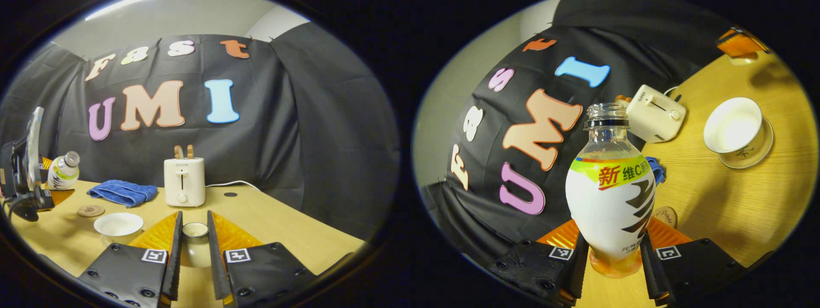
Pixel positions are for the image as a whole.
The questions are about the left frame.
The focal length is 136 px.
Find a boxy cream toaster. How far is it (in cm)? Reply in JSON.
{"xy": [184, 182], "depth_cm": 40.1}
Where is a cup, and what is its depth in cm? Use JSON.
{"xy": [194, 244], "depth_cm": 9.8}
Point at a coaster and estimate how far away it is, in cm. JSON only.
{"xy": [90, 210], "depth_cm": 28.8}
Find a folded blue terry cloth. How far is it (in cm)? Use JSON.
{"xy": [123, 192], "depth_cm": 42.5}
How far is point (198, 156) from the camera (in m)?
0.686
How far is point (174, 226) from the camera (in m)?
0.110
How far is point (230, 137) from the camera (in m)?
0.654
